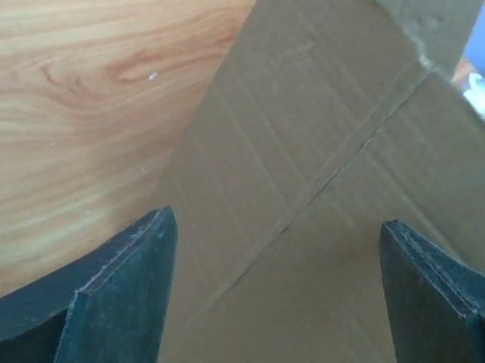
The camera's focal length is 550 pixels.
(1) Does the creased cardboard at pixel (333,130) appear on the left or right relative to the tool tip?
Solution: right
